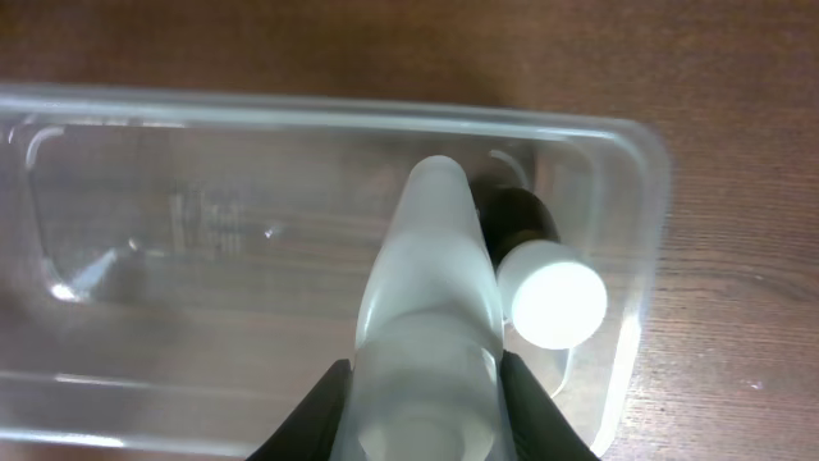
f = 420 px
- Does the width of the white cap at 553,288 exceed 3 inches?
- no
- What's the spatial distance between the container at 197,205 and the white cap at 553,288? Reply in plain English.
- From the container at 197,205 to the white cap at 553,288 it is 8.1 inches.
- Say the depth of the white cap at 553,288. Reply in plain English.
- The white cap at 553,288 lies at roughly 4.8 inches from the camera.
